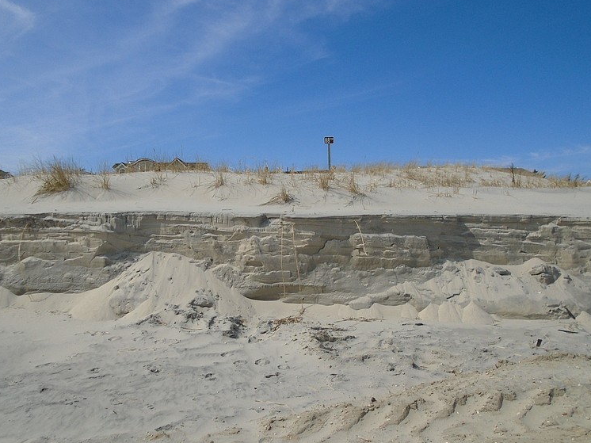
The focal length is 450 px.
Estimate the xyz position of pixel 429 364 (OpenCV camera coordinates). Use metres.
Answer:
(1.32, 1.40, 4.40)

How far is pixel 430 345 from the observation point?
4841 millimetres

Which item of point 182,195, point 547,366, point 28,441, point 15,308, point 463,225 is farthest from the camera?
point 182,195

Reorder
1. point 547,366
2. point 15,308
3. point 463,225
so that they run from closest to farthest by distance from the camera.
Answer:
point 547,366, point 15,308, point 463,225

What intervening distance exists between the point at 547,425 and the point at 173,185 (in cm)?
711

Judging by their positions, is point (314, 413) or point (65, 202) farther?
point (65, 202)

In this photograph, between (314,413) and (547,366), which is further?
(547,366)

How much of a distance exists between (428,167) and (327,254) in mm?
7394

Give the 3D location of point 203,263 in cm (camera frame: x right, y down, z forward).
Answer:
(-127, 58, 620)

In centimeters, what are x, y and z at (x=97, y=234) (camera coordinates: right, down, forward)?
(-270, 18, 614)

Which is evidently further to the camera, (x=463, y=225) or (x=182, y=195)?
(x=182, y=195)

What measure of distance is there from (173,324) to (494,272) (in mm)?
4523

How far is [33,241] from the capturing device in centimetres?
614

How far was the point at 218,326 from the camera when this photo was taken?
17.2ft

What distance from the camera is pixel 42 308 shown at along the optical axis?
5.70 metres

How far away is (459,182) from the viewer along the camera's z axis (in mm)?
9829

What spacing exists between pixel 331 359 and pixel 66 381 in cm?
239

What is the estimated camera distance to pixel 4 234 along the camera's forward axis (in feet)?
20.4

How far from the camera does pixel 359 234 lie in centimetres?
638

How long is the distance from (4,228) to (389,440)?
5.84 m

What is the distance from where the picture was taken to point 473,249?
22.2 ft

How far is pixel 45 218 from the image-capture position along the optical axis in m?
6.27

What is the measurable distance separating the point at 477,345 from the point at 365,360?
4.61ft
